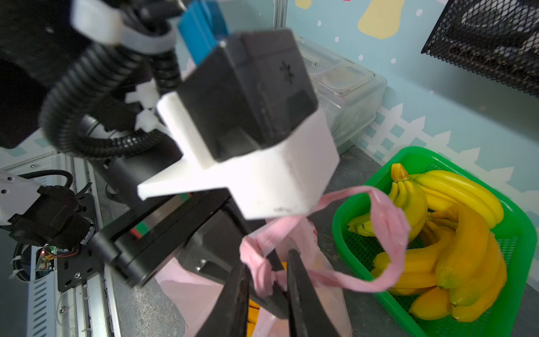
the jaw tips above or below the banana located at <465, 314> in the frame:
above
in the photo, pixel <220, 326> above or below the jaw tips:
below
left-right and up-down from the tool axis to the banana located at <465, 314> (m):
right by 0.308, down by 0.238
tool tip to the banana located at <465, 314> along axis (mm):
104
